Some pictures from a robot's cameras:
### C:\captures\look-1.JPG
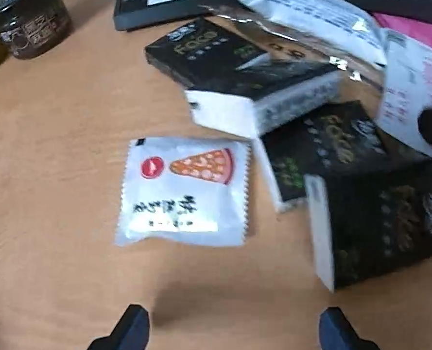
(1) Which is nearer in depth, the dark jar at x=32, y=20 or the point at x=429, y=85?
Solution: The point at x=429, y=85.
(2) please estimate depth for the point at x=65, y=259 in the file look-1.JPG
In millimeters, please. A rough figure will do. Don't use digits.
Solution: One hundred thirty-six millimetres.
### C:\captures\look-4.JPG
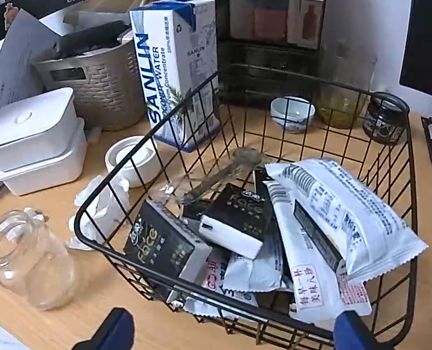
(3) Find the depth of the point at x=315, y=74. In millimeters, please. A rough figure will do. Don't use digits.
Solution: Four hundred sixteen millimetres.
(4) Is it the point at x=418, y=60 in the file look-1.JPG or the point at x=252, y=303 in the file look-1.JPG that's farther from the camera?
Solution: The point at x=418, y=60 in the file look-1.JPG.
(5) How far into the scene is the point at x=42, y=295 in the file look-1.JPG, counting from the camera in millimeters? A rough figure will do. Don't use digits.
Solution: One hundred twenty-eight millimetres.
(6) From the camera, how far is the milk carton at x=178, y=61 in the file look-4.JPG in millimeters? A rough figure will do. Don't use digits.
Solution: Three hundred twenty-four millimetres.
